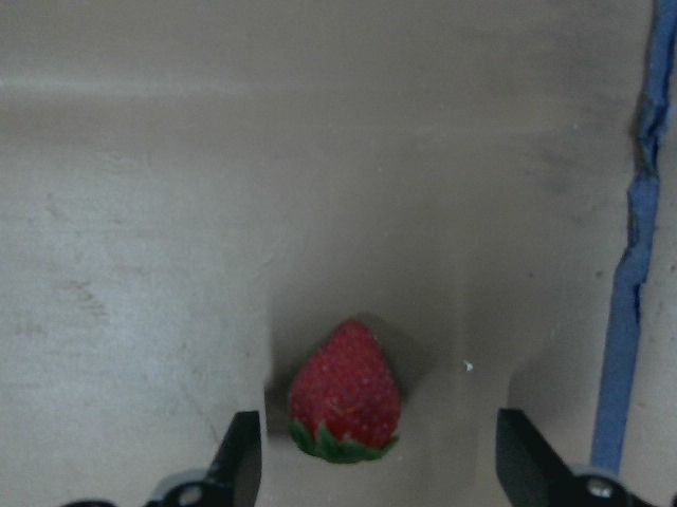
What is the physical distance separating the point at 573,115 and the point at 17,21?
0.513ft

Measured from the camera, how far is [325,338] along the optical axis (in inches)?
5.93

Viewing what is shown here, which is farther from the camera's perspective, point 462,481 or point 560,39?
point 462,481

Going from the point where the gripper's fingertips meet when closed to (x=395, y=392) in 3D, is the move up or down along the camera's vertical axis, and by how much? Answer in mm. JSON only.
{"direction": "up", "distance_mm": 18}

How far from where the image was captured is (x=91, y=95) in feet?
0.450

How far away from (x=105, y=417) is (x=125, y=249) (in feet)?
0.181

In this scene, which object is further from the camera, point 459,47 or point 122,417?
point 122,417

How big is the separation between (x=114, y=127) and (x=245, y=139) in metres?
0.037

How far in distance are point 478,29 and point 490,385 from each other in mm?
105

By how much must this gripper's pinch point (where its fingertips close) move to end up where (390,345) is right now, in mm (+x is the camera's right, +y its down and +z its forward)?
(3, -30, -9)

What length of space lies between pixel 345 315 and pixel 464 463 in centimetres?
6.3

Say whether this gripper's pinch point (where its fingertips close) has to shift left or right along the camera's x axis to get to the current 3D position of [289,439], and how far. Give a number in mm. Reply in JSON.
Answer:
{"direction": "left", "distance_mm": 28}

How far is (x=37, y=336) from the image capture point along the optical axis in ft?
0.492

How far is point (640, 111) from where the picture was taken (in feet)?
0.454

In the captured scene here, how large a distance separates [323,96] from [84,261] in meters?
0.085

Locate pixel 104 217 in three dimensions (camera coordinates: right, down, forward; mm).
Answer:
(-69, -11, 143)

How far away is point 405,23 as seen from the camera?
0.439 ft

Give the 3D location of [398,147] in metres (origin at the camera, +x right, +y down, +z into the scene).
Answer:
(0.017, -0.031, 0.140)

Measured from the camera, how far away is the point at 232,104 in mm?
138

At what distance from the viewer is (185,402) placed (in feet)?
0.506

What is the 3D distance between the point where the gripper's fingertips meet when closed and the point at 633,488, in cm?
8.7

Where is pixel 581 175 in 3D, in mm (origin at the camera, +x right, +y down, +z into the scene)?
(70, -23, 142)

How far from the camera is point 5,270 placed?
5.76 inches

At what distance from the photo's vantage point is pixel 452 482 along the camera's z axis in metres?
0.160
